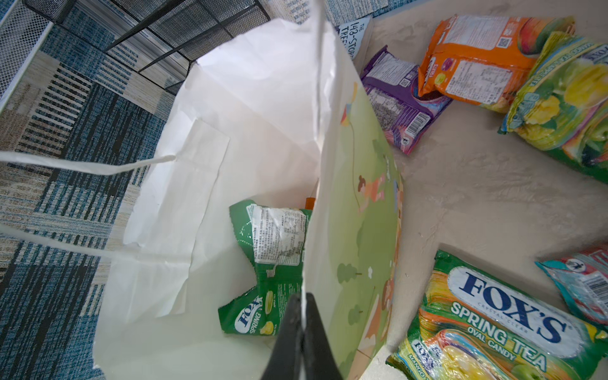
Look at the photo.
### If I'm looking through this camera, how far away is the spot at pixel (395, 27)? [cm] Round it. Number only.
40

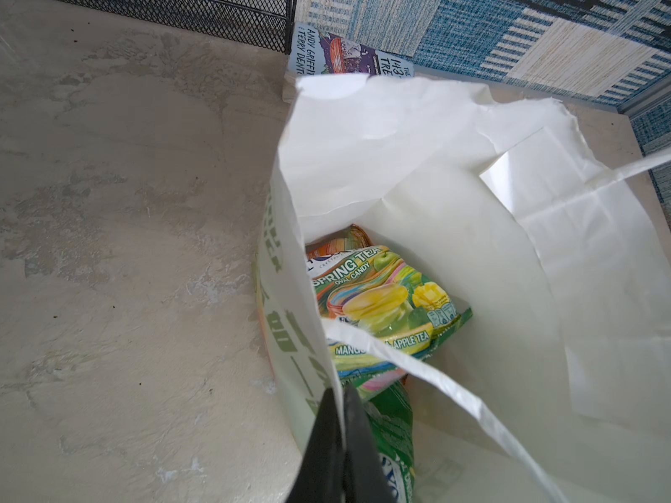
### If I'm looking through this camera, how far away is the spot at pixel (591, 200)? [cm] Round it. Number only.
16

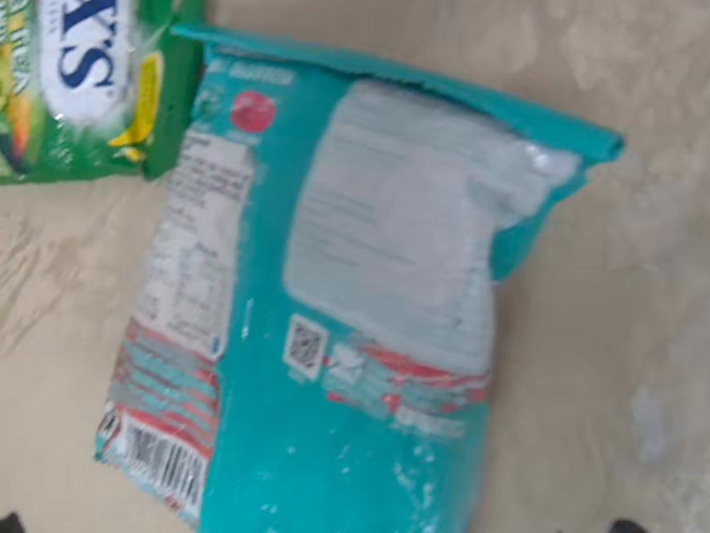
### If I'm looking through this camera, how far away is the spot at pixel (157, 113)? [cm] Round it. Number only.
20

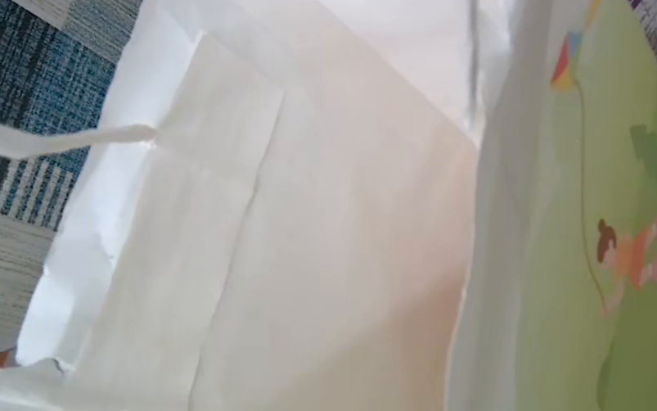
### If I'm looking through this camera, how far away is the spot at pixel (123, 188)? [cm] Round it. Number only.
17

